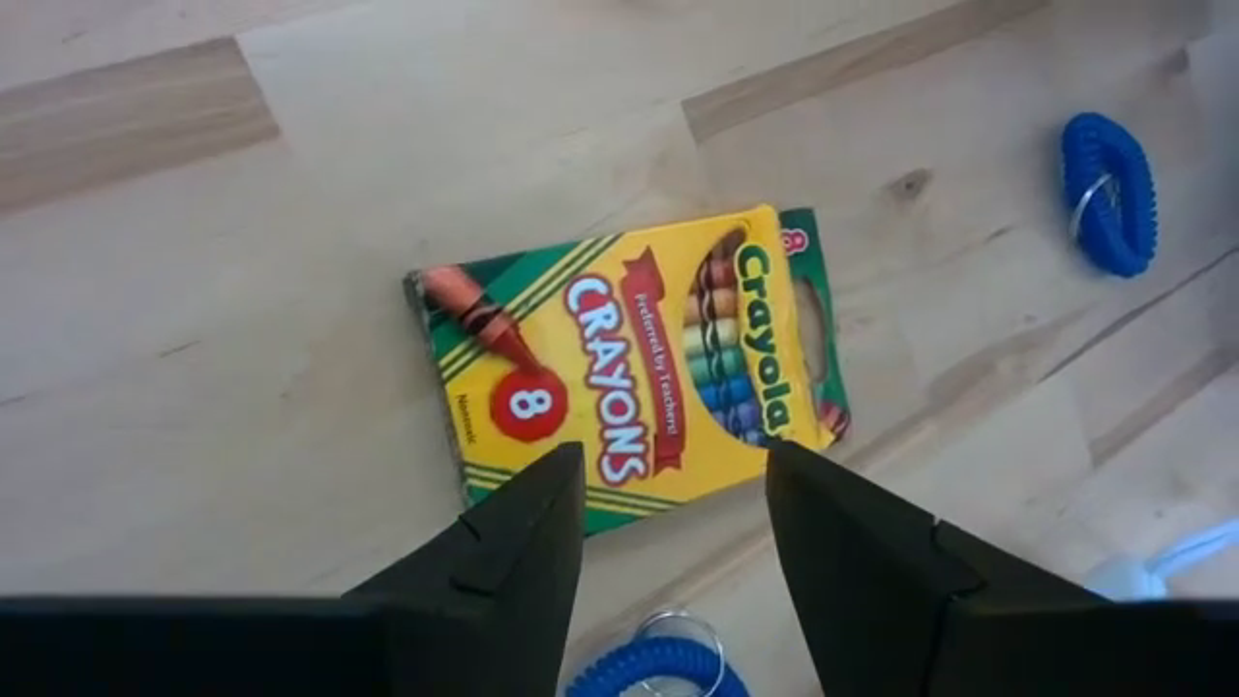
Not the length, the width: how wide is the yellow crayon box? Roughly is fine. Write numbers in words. Seven centimetres.
